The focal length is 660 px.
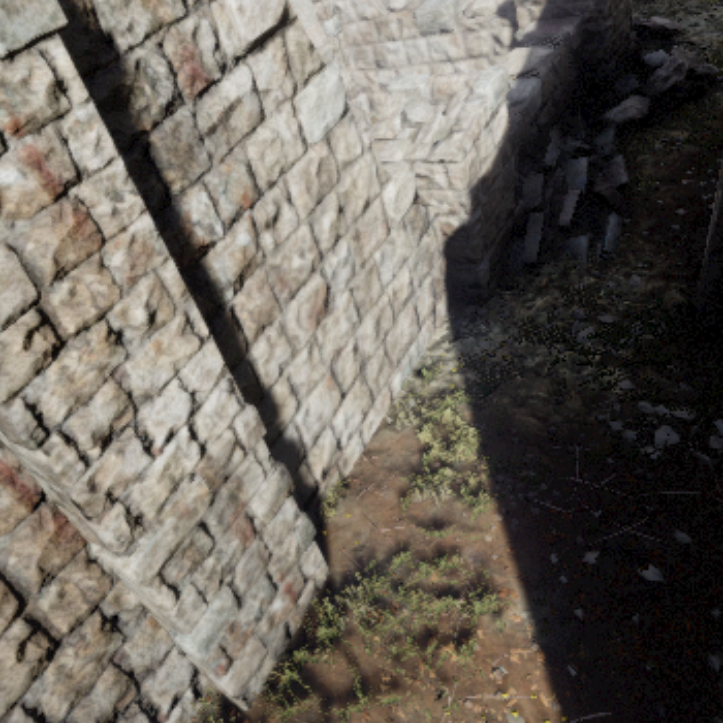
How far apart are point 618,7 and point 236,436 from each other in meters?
9.53

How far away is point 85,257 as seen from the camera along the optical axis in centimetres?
318

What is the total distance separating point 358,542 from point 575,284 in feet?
13.0

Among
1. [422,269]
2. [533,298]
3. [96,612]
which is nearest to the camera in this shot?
[96,612]

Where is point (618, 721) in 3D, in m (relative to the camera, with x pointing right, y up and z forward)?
(1.59, -2.29, 4.89)

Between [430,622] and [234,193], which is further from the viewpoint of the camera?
[430,622]

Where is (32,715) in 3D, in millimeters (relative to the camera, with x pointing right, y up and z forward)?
(-2043, -2167, 4034)

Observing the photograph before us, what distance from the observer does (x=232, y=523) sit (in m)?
4.73

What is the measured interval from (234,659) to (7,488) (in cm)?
238

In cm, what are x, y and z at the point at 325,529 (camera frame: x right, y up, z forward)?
(-39, -156, 647)

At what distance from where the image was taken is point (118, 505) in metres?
3.75

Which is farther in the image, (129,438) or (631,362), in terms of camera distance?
(631,362)

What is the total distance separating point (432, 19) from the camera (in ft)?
37.2

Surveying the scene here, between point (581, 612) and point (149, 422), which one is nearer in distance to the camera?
point (149, 422)

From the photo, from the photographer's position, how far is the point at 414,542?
6149 mm

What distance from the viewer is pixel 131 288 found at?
3488 millimetres

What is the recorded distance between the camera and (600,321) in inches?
296

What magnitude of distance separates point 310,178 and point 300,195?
19 centimetres

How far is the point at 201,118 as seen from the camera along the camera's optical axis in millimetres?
4183

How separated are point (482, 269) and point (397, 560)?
346 cm

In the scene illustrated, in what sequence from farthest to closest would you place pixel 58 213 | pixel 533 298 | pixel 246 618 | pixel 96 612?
pixel 533 298 → pixel 246 618 → pixel 96 612 → pixel 58 213

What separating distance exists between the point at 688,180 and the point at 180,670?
8.11 m

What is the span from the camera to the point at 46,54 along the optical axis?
2.75m
